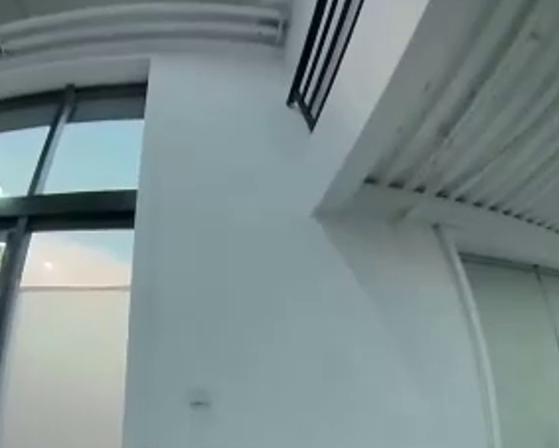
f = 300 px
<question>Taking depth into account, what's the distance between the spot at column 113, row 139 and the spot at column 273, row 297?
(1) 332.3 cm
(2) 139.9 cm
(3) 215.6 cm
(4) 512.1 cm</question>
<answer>3</answer>
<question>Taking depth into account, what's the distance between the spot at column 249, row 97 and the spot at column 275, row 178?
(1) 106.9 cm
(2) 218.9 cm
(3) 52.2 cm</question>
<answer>1</answer>
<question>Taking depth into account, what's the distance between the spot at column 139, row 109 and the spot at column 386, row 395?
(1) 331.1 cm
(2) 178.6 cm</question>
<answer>1</answer>
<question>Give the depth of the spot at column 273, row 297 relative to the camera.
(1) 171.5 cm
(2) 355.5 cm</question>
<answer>1</answer>
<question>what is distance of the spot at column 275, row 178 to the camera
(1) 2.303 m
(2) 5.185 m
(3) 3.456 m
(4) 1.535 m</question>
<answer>1</answer>
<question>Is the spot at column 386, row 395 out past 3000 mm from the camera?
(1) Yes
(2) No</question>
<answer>2</answer>
